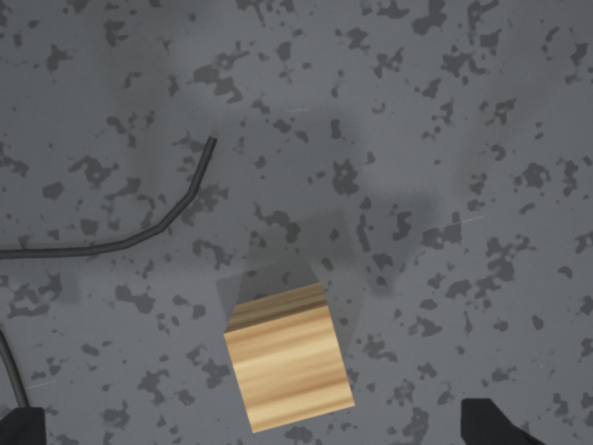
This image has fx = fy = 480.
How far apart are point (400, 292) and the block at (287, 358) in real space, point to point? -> 5.2 centimetres
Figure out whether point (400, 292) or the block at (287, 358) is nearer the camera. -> the block at (287, 358)
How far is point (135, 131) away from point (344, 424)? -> 12.8 centimetres
